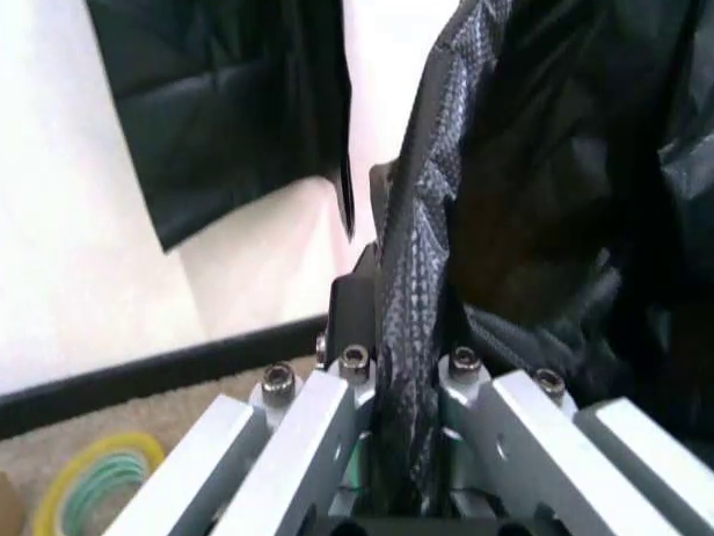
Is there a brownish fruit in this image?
no

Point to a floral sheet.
This image doesn't seem to have a floral sheet in it.

Can you see the hanging bags?
yes

